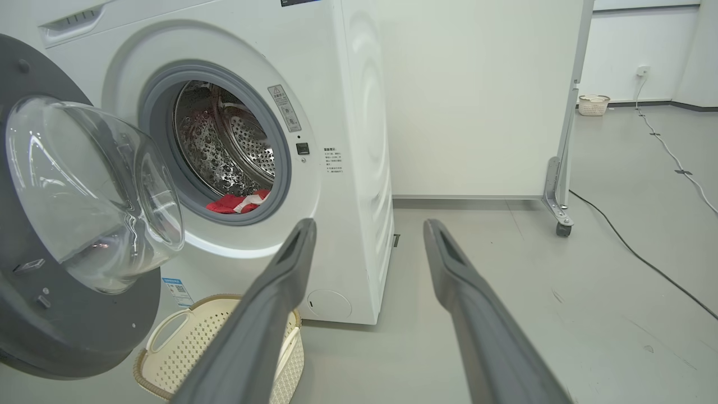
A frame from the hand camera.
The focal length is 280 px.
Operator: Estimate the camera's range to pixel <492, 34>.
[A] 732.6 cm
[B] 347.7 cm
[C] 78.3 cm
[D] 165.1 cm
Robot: [C]
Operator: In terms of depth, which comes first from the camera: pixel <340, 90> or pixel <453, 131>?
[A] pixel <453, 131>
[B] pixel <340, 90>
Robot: [B]
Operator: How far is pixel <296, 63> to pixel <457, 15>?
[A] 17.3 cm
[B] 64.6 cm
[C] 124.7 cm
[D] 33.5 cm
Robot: [B]
